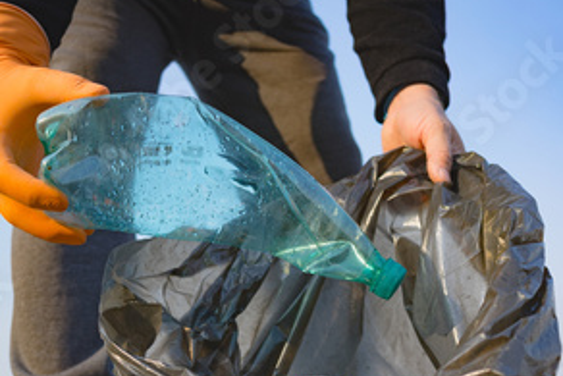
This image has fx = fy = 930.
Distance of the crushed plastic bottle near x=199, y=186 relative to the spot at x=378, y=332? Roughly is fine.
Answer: 0.21 m
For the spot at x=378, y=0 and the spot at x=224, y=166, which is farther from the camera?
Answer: The spot at x=378, y=0
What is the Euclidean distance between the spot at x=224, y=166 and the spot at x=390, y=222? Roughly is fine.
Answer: 0.16 m
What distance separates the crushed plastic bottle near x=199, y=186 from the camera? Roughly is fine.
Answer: 0.78 m
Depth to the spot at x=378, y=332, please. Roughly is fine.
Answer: 0.84 m
